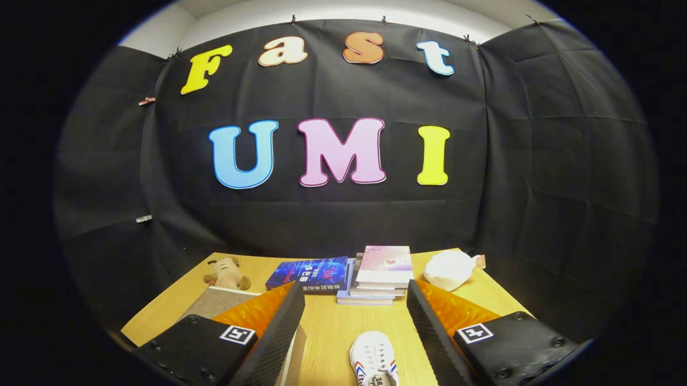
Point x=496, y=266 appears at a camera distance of 84.9 cm.
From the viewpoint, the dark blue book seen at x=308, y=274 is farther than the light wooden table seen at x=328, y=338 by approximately 24.3 cm.
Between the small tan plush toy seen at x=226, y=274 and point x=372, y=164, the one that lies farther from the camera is point x=372, y=164.
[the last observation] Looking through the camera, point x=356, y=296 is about 53.0 cm away.
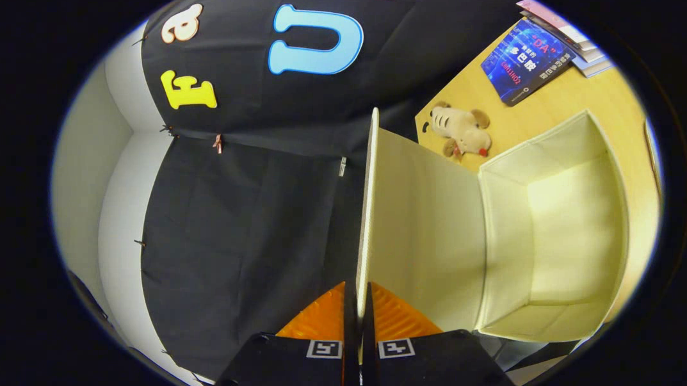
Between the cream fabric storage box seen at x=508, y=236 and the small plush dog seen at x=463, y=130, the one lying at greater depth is the small plush dog.
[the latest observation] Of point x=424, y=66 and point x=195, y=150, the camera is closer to point x=424, y=66.
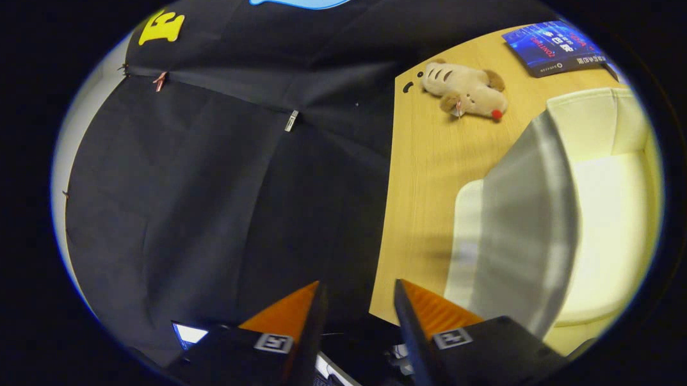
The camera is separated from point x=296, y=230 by 72.1 cm.
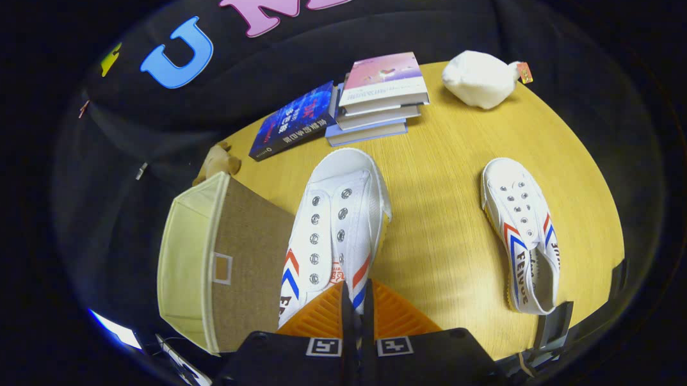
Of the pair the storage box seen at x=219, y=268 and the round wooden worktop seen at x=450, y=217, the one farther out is the round wooden worktop.
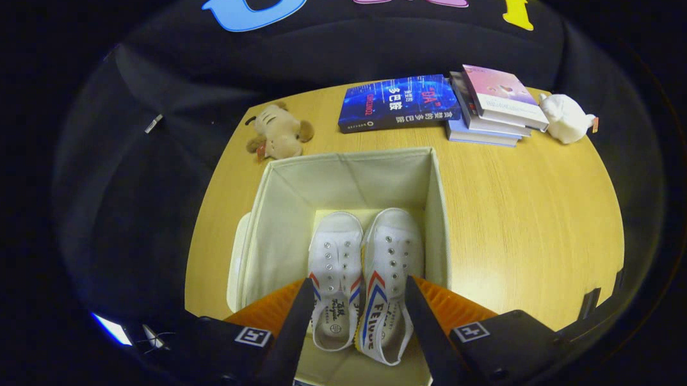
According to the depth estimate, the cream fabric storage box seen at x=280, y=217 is 26.5 cm from the camera.
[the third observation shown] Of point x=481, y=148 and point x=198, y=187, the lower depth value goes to point x=481, y=148.
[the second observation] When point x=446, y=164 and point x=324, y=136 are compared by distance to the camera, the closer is point x=446, y=164.
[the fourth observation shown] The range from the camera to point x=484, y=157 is 28.9 cm.
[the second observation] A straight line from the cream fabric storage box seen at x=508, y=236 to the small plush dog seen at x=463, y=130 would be 34.0 cm long.
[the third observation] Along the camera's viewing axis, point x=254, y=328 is 7.5 cm out.
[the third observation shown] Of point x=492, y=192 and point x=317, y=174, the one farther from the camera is point x=317, y=174.
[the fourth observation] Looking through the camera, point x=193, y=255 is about 31.6 cm away.
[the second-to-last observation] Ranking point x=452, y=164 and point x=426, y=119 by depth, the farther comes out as point x=426, y=119.
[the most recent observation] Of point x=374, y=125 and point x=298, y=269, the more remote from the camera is point x=374, y=125.
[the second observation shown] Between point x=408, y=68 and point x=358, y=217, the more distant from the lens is point x=358, y=217.
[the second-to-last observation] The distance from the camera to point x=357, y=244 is 13.2 cm.
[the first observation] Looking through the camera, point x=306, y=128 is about 85.1 cm away.
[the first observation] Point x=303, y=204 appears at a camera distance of 89.4 cm.
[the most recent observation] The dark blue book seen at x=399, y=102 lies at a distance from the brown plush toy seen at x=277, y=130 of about 29.2 cm.
